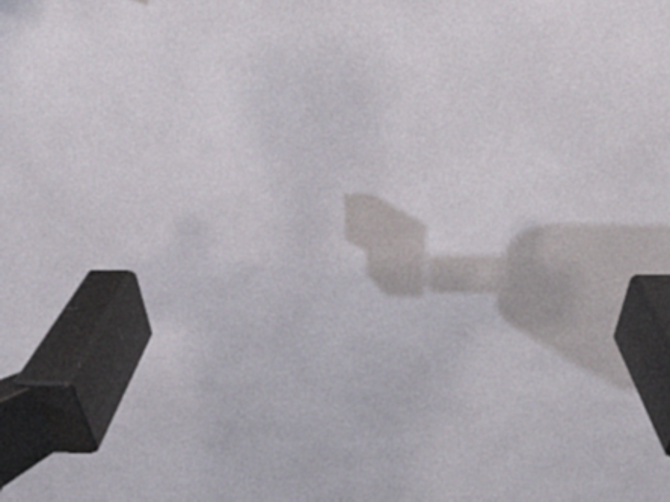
Operator: Forward gap along the approach axis between gripper tips and the spot at (216, 371)?
(a) 161 mm (b) 87 mm
Robot: (b)
